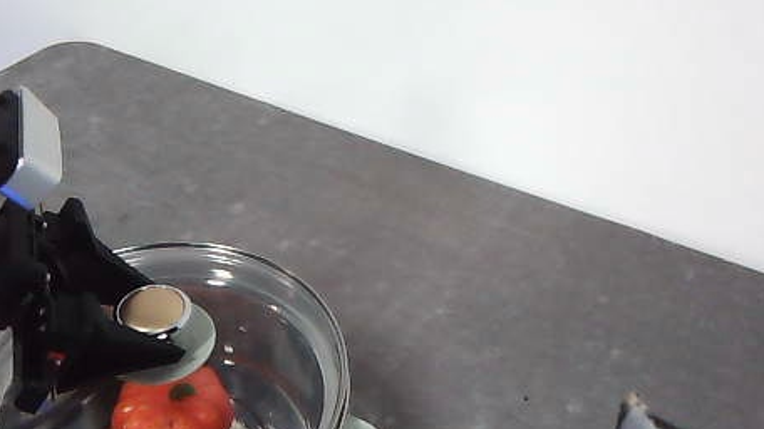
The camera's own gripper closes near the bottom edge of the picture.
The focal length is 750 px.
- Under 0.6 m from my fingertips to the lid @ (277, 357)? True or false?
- true
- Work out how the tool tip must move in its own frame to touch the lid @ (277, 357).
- 0.057 m left; 0.188 m down; 0.387 m forward
